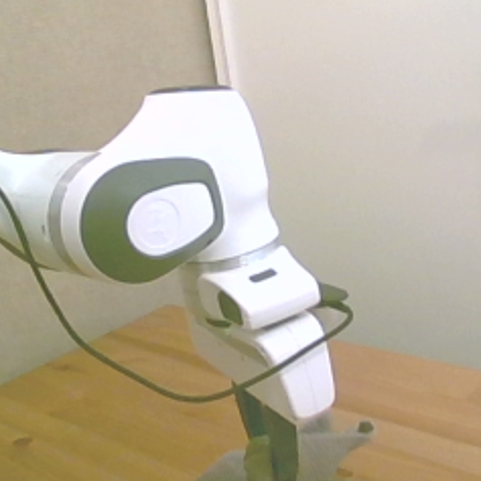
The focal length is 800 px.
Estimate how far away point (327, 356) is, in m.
0.595
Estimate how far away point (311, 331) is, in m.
0.592
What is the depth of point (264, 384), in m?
0.627
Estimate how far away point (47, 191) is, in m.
0.574
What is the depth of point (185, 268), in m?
0.628
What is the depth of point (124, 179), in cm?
53.5
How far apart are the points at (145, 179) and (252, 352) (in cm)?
17.8
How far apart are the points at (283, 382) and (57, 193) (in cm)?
20.9
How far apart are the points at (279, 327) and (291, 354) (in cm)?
2.1
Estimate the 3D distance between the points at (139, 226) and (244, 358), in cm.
16.8
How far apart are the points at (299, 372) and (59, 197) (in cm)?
21.0
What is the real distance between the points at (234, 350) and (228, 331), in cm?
1.7
